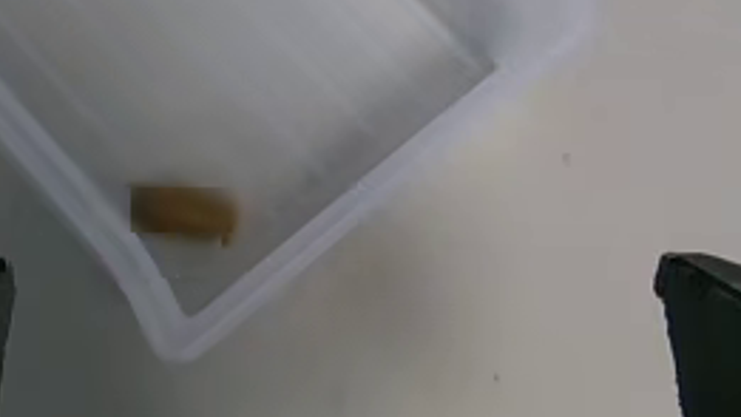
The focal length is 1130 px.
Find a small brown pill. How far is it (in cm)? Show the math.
Pixel: (168, 211)
Endpoints: (132, 205), (236, 219)
Size in pixels = √((236 − 132)² + (219 − 205)²) = 105 px
Actual size ≈ 2.0 cm
Depth = focal length × actual size / size in pixels = 1130 × 2.0 / 105 = 21.5 cm
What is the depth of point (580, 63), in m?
0.239
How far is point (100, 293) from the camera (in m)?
0.213
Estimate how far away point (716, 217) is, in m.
0.228
